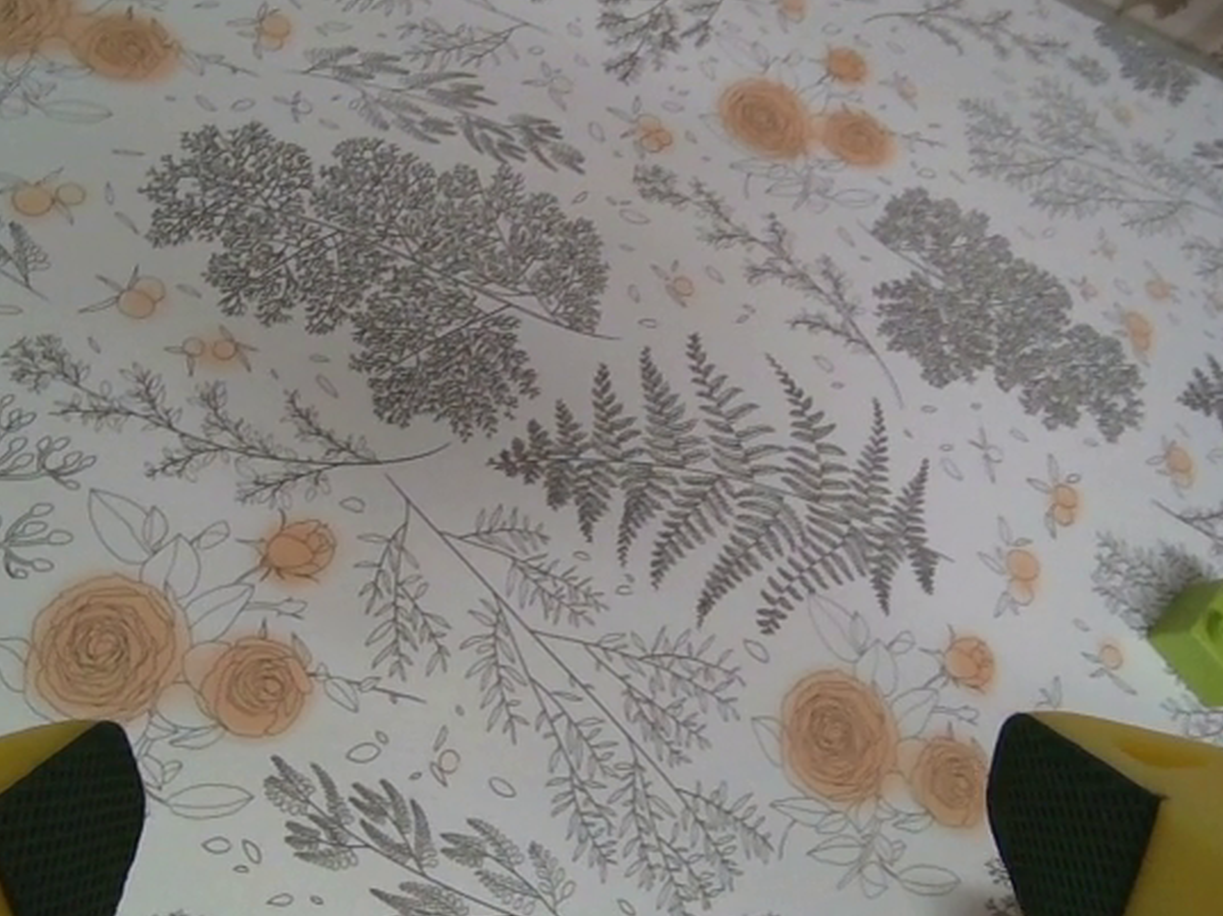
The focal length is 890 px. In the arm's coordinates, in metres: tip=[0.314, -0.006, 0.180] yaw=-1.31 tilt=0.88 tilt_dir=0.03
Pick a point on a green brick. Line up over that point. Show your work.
Green brick: at (1208, 636)
Going straight down, the gripper lands at: (403, 792)
Offset right in the picture ≈ 0.269 m
Offset up in the picture ≈ 0.045 m
Picture right, in the arm's axes = (cos(yaw), sin(yaw)) = (cos(-1.31), sin(-1.31)) = (0.258, -0.966)
Picture up, in the arm's axes = (-sin(yaw), cos(yaw)) = (0.966, 0.258)
Move = offset right × picture right + offset up × picture up = 0.269 × (0.258, -0.966) + 0.045 × (0.966, 0.258) = (0.113, -0.248) m
Target = tip + move = (0.314, -0.006) + (0.113, -0.248) = (0.427, -0.254) m
Distance to move = √(0.113² + (-0.248)²) = 0.273 m
Lined up already (within 0.02 m)? 0.273 ≥ 0.02, so no
